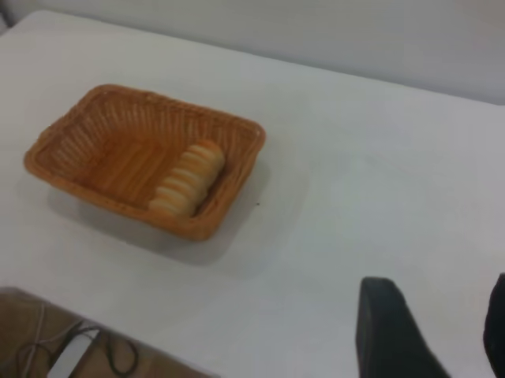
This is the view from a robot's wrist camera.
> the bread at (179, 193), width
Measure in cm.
Close to 5.9 centimetres.
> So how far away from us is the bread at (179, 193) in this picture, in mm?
Maybe 634 millimetres.
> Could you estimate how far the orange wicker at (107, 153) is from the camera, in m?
About 0.770 metres from the camera.
